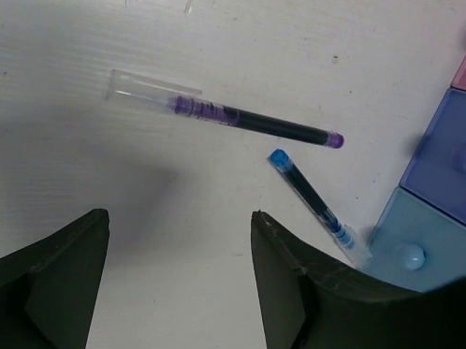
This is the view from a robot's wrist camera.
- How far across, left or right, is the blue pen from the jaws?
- Right 11.7 cm
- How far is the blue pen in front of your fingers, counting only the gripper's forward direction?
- 5.4 cm
